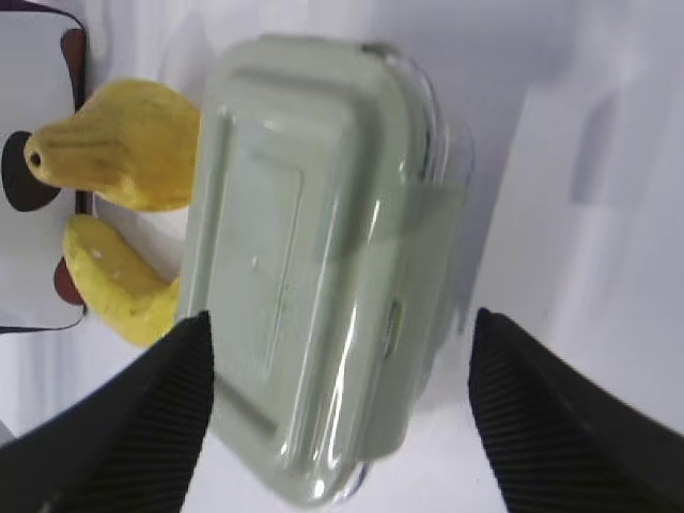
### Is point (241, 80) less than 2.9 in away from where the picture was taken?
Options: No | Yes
No

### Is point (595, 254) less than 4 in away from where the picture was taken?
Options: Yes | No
No

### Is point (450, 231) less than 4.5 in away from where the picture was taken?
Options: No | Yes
No

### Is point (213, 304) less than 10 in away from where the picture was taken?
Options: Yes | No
Yes

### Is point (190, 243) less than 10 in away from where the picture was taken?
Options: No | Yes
Yes

